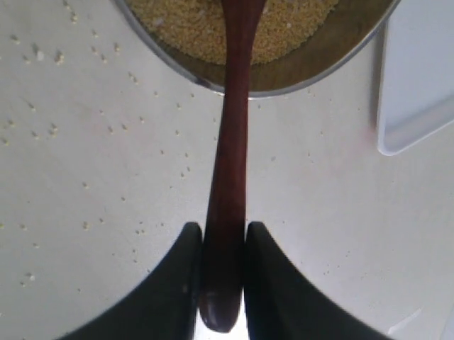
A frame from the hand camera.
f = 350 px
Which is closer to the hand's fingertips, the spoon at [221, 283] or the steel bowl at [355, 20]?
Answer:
the spoon
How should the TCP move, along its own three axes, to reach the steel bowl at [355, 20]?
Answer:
right by 2.4 in, up by 2.9 in and forward by 2.8 in
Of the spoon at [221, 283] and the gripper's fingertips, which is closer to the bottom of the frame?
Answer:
the spoon at [221, 283]
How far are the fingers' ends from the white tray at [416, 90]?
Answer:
10.6 in
